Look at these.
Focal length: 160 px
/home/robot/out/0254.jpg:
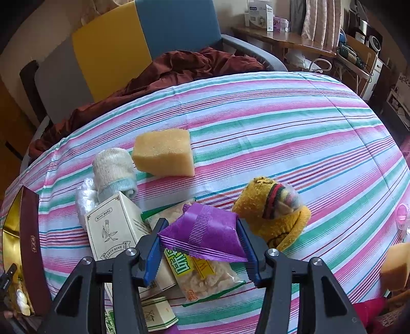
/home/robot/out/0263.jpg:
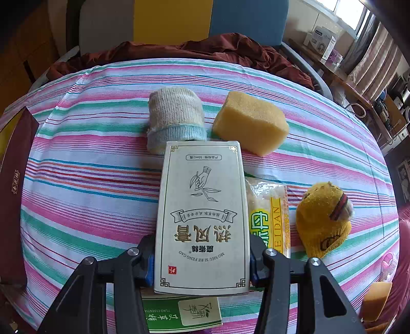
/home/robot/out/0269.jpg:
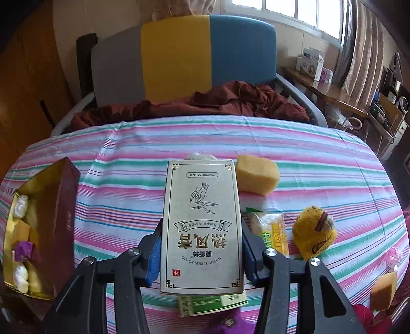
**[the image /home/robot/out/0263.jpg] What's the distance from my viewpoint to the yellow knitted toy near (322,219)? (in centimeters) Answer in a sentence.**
The depth is 11.0 cm.

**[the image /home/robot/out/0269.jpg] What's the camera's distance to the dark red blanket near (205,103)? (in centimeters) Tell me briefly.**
About 48.4 cm.

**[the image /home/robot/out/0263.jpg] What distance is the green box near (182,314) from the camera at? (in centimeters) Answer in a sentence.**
Its depth is about 7.4 cm.

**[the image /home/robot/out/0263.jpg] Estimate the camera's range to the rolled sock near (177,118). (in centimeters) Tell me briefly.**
12.9 cm or so.

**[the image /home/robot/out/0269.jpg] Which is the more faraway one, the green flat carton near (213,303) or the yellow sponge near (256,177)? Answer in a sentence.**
It would be the yellow sponge.

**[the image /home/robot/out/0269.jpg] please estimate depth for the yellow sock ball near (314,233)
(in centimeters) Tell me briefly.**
About 16.1 cm.

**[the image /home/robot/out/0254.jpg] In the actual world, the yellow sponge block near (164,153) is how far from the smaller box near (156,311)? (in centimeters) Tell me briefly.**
approx 14.7 cm

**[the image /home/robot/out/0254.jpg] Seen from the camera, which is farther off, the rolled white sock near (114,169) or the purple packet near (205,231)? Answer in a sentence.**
The rolled white sock sits farther back.

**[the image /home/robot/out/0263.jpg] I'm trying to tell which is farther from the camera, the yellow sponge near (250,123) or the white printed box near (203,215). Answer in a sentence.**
The yellow sponge sits farther back.

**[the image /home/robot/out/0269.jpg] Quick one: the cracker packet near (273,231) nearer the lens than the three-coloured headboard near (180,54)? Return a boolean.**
true

